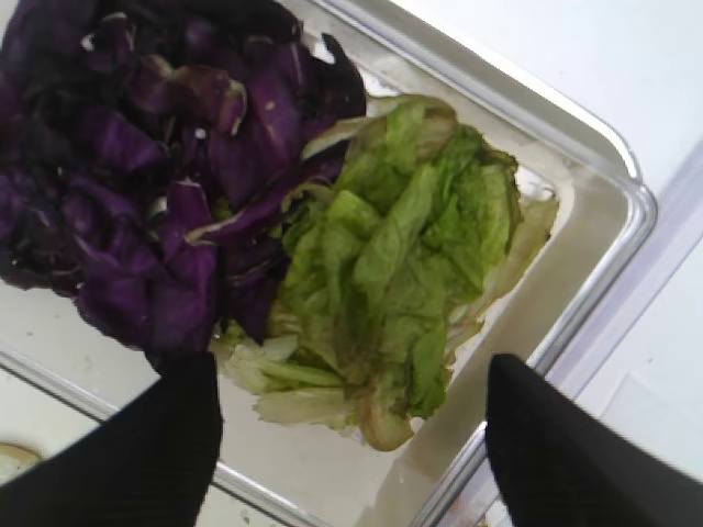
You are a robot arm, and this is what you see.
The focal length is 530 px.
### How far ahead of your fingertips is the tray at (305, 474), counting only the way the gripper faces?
6.9 centimeters.

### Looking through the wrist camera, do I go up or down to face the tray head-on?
Down.

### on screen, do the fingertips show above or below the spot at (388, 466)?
Above.

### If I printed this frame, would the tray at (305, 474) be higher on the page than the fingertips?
No.

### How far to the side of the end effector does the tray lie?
Left by 1.9 centimeters.

